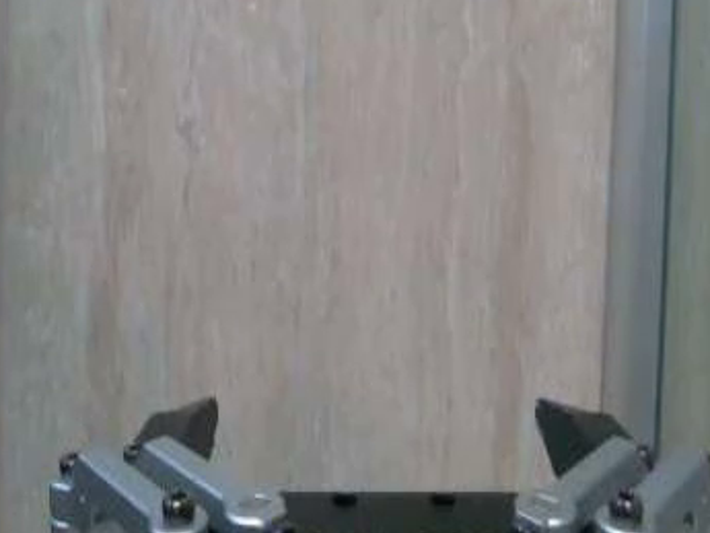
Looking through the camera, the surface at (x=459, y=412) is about 58.0 cm away.
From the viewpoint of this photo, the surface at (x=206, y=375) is 55.3 cm away.
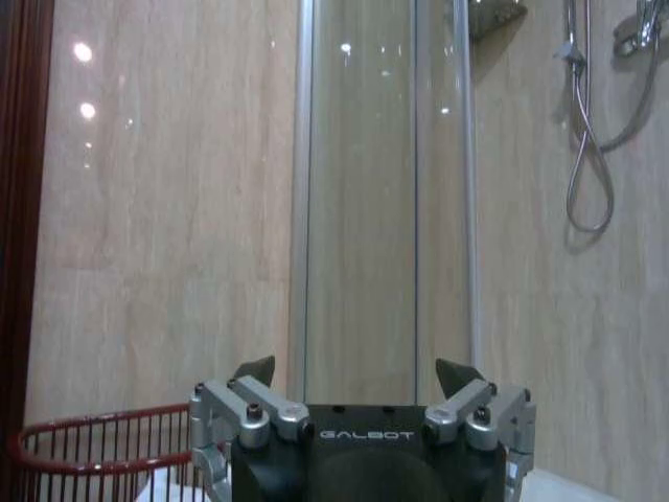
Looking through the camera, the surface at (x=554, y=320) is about 119.4 cm away.
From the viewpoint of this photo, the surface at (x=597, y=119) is 116.5 cm away.
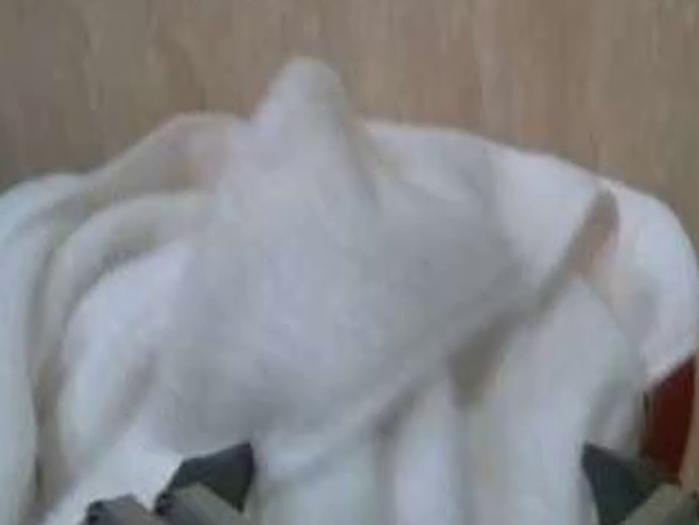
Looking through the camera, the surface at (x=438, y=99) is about 41.3 cm away.
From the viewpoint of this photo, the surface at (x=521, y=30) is 39.8 cm away.
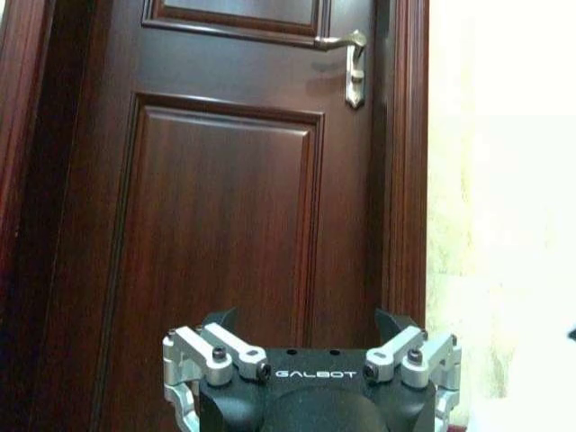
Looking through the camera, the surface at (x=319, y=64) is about 71.2 cm away.
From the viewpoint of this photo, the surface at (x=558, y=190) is 59.2 cm away.
